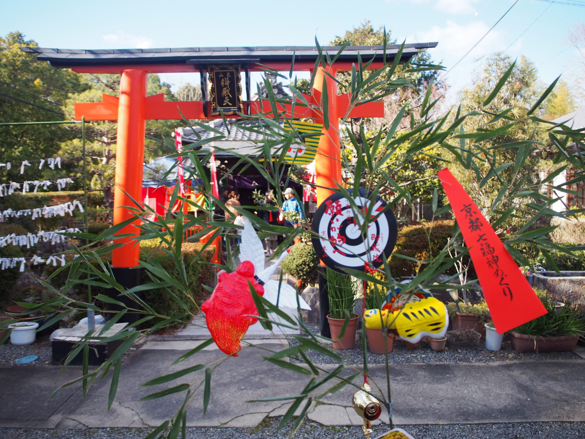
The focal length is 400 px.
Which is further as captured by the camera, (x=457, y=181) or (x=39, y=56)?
(x=39, y=56)

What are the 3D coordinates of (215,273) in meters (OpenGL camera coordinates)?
(-1.26, -0.88, -6.57)

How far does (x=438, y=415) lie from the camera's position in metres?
2.97

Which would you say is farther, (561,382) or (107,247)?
(561,382)

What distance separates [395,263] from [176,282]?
15.1 feet

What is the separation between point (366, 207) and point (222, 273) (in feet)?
2.07

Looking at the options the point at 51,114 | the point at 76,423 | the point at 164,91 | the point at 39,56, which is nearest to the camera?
the point at 76,423

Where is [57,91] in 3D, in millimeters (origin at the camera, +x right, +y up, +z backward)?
(-8368, 4568, -14312)

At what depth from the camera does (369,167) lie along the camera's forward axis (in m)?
1.27

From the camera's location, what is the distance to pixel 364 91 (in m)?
1.47

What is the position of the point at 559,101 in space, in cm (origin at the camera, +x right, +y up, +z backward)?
(1994, 877, -3002)

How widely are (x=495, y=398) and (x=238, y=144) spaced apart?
904cm

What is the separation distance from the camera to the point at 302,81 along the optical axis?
36.9ft

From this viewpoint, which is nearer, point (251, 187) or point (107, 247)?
point (107, 247)

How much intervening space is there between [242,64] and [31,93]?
33.7 feet

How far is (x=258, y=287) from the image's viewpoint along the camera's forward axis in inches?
57.4

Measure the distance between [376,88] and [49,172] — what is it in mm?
10092

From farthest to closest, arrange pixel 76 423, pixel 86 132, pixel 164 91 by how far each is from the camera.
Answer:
pixel 164 91
pixel 86 132
pixel 76 423

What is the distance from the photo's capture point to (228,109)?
16.1 ft

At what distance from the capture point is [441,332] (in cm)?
194

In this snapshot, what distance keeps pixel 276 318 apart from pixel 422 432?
2049 mm

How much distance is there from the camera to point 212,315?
1.34 m

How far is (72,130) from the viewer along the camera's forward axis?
12.9m
